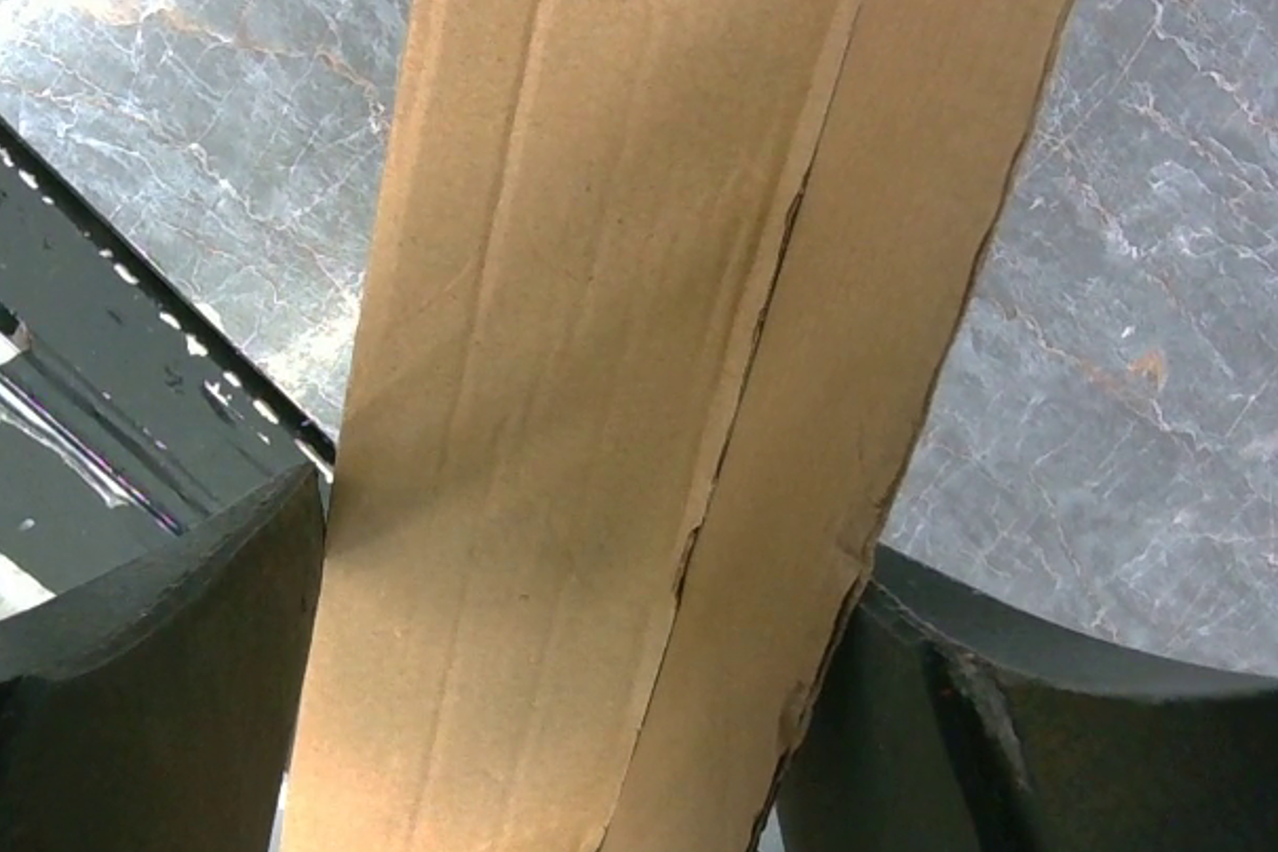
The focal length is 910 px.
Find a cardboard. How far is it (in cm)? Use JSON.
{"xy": [726, 64], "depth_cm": 11.5}
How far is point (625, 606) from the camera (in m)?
0.14
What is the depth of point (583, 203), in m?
0.12
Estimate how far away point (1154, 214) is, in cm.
34.4
